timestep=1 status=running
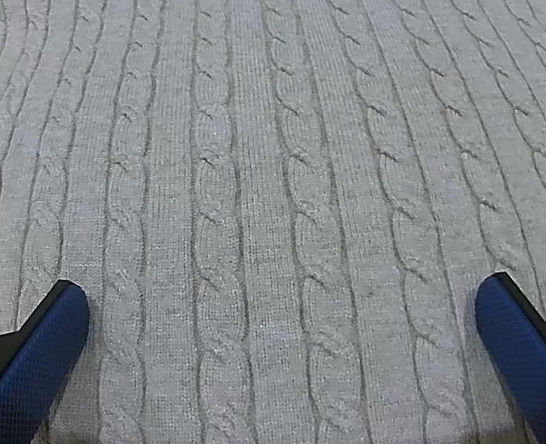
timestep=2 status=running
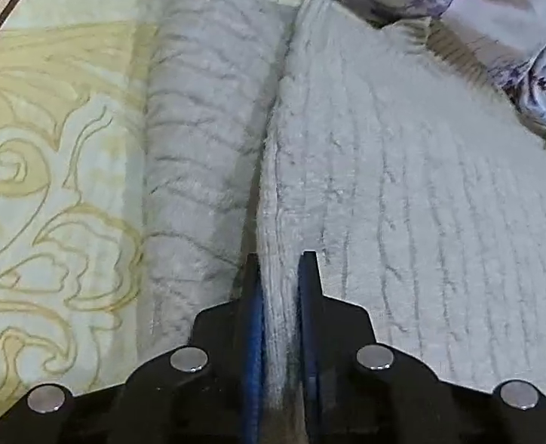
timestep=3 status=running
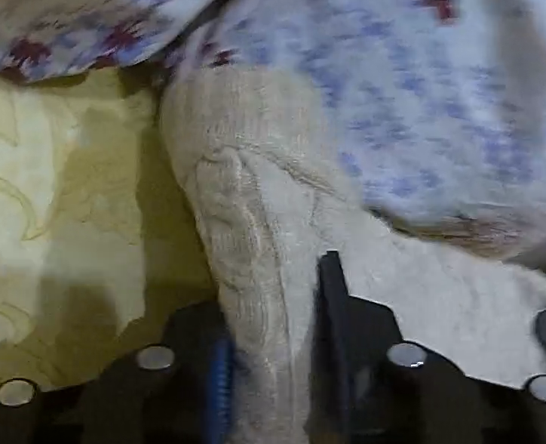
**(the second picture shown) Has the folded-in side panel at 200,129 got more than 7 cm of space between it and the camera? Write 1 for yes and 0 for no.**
1

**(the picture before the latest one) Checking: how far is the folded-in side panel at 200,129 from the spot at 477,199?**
Approximately 13.1 cm.

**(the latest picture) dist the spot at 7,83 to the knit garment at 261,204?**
8.6 cm or so.

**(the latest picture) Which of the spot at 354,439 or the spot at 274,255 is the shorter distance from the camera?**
the spot at 354,439

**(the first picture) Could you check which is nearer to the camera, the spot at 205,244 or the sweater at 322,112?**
The nearer one is the spot at 205,244.

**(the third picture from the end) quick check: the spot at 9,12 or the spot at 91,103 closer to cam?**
That would be the spot at 91,103.

